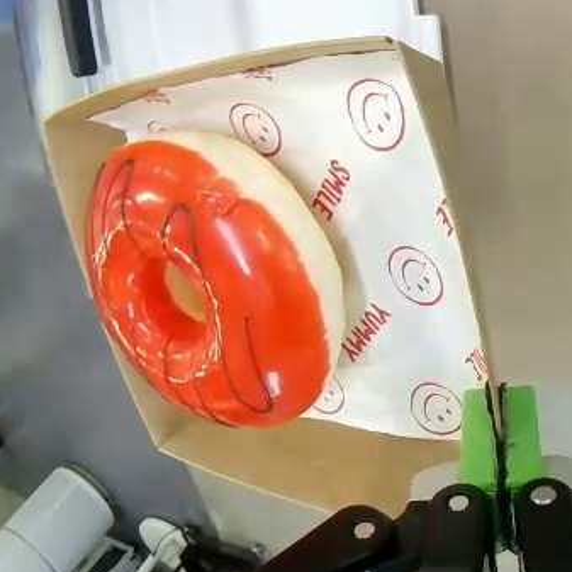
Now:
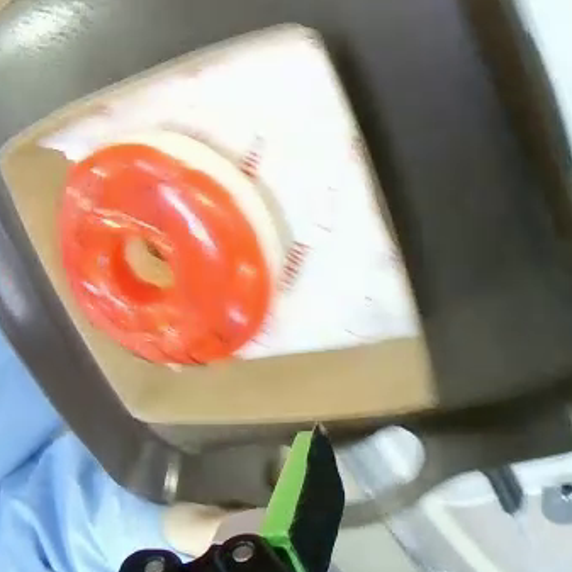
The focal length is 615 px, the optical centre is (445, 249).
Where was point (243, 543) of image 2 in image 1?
on the gripper
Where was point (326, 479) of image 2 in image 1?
on the gripper
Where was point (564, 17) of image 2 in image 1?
out of view
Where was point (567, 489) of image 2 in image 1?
hidden
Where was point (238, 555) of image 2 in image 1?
on the gripper
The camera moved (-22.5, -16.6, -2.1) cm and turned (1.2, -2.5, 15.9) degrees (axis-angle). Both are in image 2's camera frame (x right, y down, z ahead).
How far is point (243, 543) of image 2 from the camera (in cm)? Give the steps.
Same point in image 1: it moves with the camera, so can't triangulate
Estimated depth ≈ 9.4 cm
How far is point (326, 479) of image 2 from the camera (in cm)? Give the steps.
Same point in image 1: it moves with the camera, so can't triangulate
Estimated depth ≈ 12.9 cm
